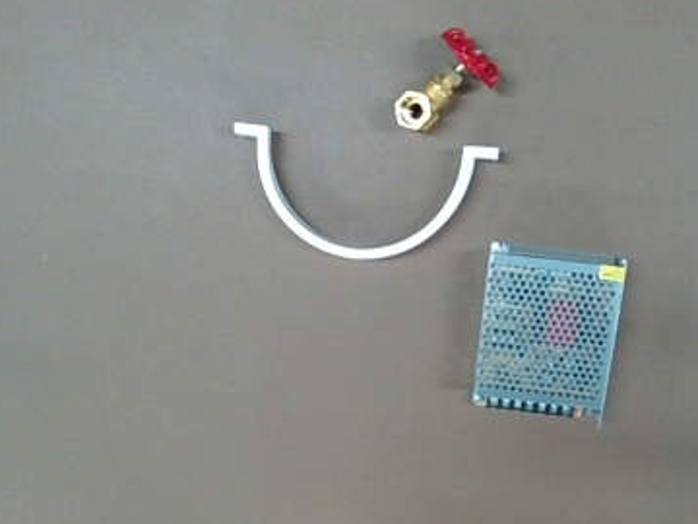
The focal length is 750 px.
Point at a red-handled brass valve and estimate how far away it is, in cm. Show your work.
Pixel: (417, 109)
Opposite edges: (403, 125), (478, 49)
Size in the image = √((478 − 403)² + (125 − 49)²) = 107 px
Real size ≈ 7.3 cm
Depth = focal length × real size / size in the image = 750 × 7.3 / 107 = 51.2 cm
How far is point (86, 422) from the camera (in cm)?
63.9
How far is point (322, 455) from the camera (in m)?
0.633
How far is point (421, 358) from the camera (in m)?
0.609
